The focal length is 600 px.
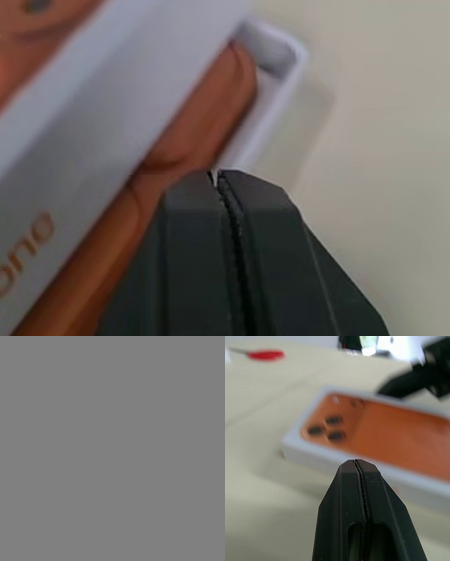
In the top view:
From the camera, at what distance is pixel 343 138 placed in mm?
158

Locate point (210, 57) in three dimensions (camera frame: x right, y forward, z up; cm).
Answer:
(-0.3, 13.8, 2.6)

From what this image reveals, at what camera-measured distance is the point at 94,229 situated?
0.369 feet

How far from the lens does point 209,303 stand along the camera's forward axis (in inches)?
2.46

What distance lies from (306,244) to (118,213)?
0.173 ft

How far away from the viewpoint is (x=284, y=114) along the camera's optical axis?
0.523 ft

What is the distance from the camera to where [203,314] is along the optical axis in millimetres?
61

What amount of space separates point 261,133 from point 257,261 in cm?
8.7

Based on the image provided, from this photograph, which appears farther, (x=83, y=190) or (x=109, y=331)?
(x=83, y=190)

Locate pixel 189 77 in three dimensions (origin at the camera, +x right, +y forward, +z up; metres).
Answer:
(-0.008, 0.132, 0.020)

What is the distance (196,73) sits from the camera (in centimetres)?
13.4

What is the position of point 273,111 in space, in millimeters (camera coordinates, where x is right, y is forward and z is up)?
(12, 156, 15)

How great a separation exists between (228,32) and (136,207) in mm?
52

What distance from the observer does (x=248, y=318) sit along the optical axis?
65 millimetres

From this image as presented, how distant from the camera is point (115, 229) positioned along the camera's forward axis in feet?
0.375

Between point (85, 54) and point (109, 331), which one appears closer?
point (109, 331)

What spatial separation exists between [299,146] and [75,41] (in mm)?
68

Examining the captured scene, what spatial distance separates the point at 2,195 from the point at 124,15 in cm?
4.3

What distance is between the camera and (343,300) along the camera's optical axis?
0.067 m

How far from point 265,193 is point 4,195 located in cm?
4.3
